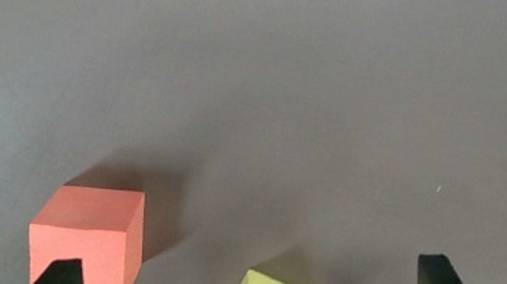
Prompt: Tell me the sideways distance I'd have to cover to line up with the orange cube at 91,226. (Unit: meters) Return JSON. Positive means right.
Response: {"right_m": -0.117}

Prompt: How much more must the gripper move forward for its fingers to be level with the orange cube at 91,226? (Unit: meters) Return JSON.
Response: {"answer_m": 0.201}

